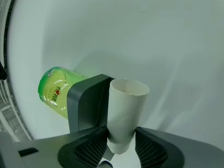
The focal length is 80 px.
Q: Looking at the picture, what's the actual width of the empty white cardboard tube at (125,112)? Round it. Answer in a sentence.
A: That'd be about 0.03 metres.
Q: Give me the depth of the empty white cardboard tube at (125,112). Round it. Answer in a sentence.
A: It's 0.08 metres away.
